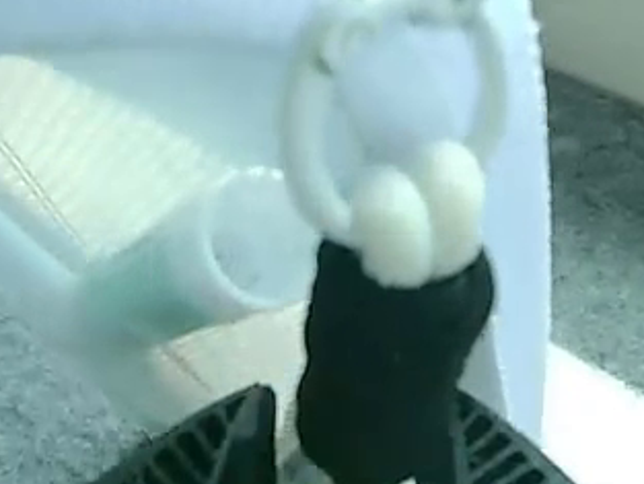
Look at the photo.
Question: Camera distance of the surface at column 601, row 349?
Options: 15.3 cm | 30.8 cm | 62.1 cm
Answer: 30.8 cm

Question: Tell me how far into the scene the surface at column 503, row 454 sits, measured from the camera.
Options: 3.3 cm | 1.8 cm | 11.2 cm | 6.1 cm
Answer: 11.2 cm

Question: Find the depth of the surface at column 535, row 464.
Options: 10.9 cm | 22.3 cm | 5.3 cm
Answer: 10.9 cm

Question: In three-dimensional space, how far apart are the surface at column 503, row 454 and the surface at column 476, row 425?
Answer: 0.8 cm.

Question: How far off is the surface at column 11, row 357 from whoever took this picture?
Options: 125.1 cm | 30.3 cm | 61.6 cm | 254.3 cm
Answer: 30.3 cm

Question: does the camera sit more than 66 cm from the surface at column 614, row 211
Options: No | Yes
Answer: No

